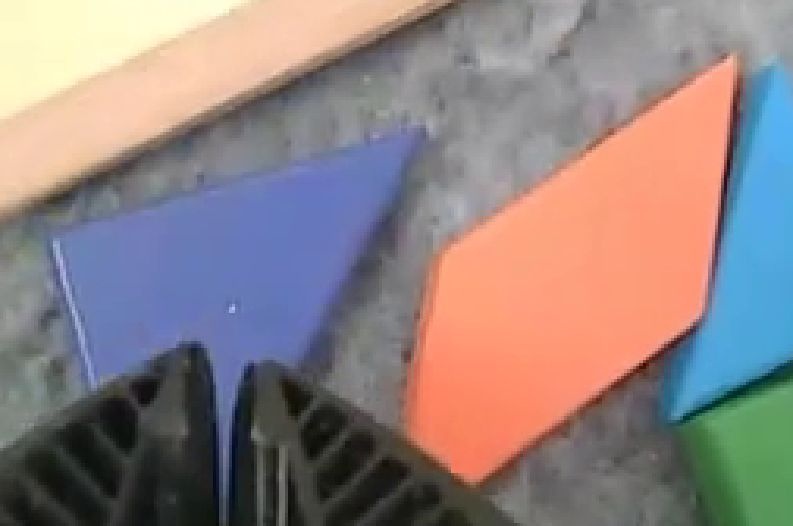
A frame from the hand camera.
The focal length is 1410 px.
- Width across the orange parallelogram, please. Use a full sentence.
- In reality, the orange parallelogram is 2.5 cm wide.
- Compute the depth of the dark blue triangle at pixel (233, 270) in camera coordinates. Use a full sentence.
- The range from the camera to the dark blue triangle at pixel (233, 270) is 17.0 cm.
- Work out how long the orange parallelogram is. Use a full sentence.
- The longest measurement of the orange parallelogram is around 5.1 cm.
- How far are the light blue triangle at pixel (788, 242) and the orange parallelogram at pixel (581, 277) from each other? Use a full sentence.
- Measured point to point, the light blue triangle at pixel (788, 242) and the orange parallelogram are 2.8 cm apart.
